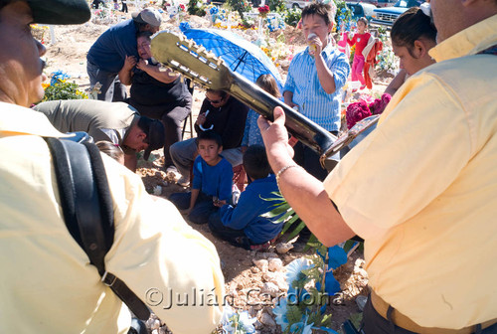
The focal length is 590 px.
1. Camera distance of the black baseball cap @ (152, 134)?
It's about 4.00 m away.
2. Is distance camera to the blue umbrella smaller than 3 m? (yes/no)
no
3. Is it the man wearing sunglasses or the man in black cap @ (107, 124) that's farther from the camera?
The man wearing sunglasses is the farther one.
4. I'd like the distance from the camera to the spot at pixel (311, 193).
2.13 m, roughly.
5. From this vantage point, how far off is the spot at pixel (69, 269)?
Estimated at 1.92 m.
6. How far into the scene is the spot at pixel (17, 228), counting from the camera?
About 1.88 m.
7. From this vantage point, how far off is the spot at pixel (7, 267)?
The spot at pixel (7, 267) sits about 1.89 m away.
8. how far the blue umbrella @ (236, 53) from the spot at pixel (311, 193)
It comes to 2.57 m.
